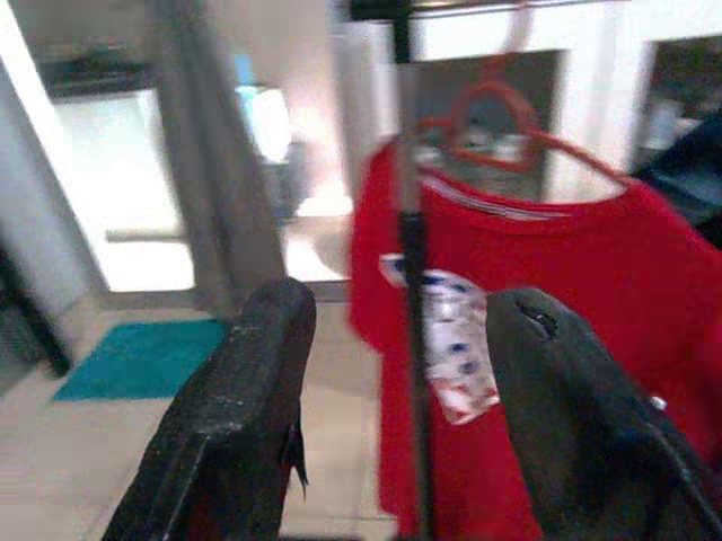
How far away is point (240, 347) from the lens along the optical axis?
70mm

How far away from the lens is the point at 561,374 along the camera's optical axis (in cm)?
7.1

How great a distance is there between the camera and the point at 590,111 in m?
0.769

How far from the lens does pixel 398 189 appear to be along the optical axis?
41.0 centimetres

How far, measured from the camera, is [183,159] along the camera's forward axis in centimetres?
106.0

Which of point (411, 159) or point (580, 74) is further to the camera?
point (580, 74)

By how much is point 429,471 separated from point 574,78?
64.5 centimetres

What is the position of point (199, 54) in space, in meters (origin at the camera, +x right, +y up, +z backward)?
(-0.354, 0.453, -0.962)

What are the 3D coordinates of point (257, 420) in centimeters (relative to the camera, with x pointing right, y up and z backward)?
(-1.4, -2.0, -6.1)

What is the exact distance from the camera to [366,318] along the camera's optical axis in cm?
60.7

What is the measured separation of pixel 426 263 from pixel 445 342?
122 mm

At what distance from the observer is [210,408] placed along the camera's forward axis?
0.061m

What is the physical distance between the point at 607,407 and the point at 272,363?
4.8cm

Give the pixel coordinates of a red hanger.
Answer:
(496, 107)

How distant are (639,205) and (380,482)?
61.1 cm

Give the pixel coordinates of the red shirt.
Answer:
[575,277]

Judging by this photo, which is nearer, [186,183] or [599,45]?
[599,45]

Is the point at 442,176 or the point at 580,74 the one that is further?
the point at 580,74

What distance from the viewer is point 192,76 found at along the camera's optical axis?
0.981 m
